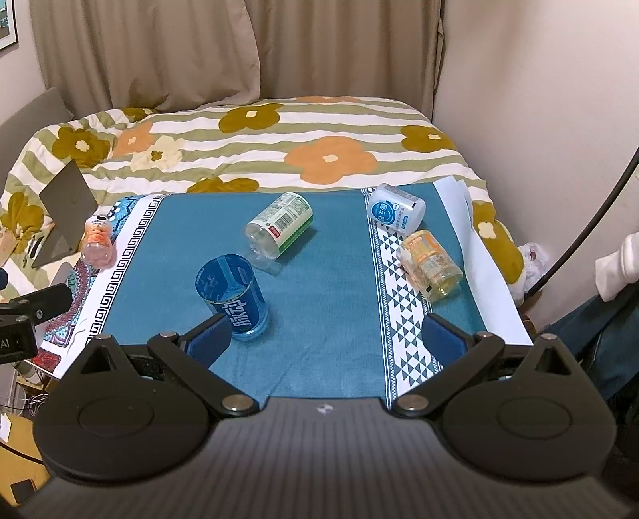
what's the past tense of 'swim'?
swam

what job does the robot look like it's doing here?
probably picking up or sorting containers

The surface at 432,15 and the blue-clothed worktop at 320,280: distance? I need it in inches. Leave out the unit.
51.1

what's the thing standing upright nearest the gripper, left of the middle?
it's a see-through blue cup with white writing on it.

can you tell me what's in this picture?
a black gripper with blue pads faces a table with a blue patterned cloth, where a blue cup and several small bottles or containers sit, with a flowery striped bedspread and beige curtains behind.

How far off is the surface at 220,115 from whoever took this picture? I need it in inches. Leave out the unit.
44.5

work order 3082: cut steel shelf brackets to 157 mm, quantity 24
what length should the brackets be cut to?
157 mm

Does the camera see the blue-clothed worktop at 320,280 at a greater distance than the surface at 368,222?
no

